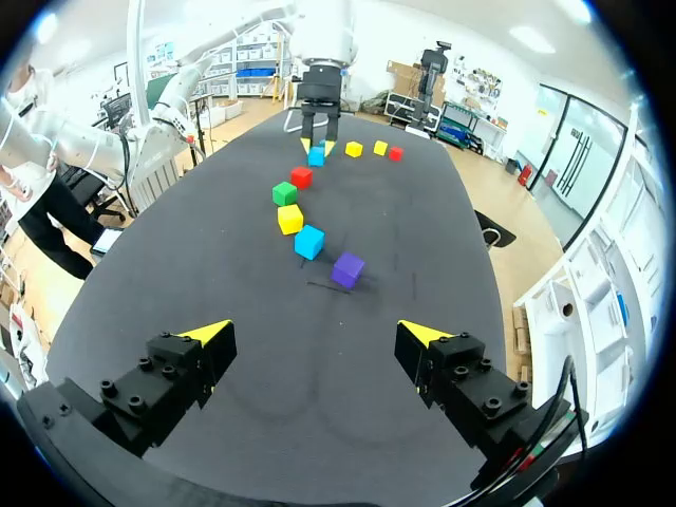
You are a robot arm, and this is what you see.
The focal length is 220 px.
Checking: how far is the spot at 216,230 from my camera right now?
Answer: Depth: 32.7 centimetres.
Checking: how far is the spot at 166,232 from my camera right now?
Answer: Depth: 31.2 centimetres.
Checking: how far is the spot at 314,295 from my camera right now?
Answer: Depth: 27.3 centimetres.
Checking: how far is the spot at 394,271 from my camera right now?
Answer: Depth: 30.7 centimetres.
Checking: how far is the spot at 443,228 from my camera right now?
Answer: Depth: 38.3 centimetres.
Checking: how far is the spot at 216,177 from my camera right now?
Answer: Depth: 42.7 centimetres.
